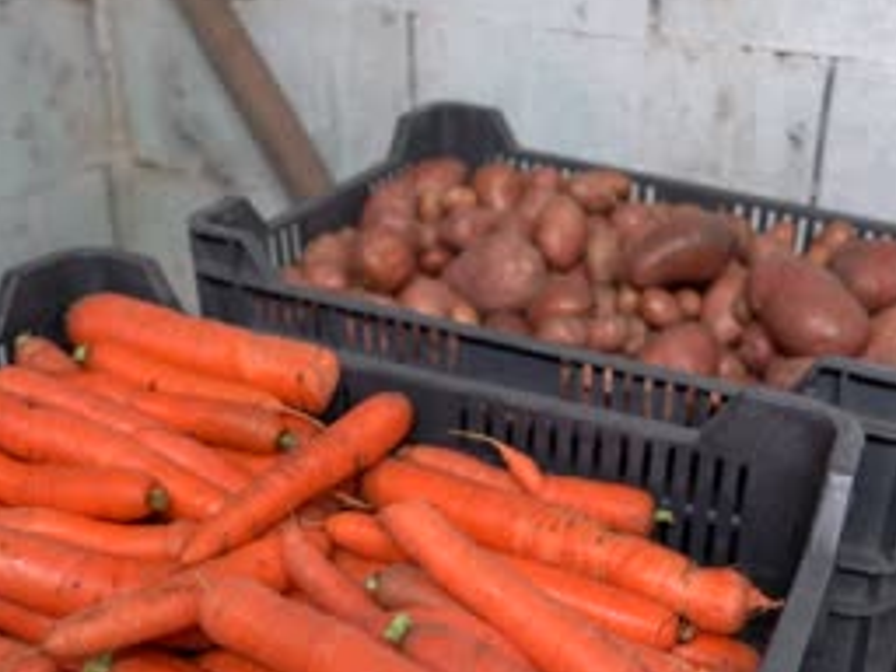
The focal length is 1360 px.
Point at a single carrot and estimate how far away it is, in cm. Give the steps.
Position in the image: (575, 544)
Edges: (369, 470), (775, 607)
Apparent span = √((775 − 369)² + (607 − 470)²) = 428 px
Real span ≈ 24.9 cm
Distance from the camera = focal length × real span / apparent span = 1360 × 24.9 / 428 = 79.1 cm
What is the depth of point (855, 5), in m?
1.124
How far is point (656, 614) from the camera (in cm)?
76.1
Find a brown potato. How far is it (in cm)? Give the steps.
Position in the image: (680, 250)
Edges: (624, 271), (729, 232)
Apparent span = √((729 − 624)² + (271 − 232)²) = 112 px
Real span ≈ 8.3 cm
Distance from the camera = focal length × real span / apparent span = 1360 × 8.3 / 112 = 100.8 cm
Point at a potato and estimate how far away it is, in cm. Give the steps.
Position in the image: (806, 309)
Edges: (750, 274), (862, 348)
Apparent span = √((862 − 750)² + (348 − 274)²) = 134 px
Real span ≈ 9.2 cm
Distance from the camera = focal length × real span / apparent span = 1360 × 9.2 / 134 = 93.4 cm
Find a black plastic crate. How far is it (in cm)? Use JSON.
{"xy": [635, 386], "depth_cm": 86.2}
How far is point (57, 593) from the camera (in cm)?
76.5
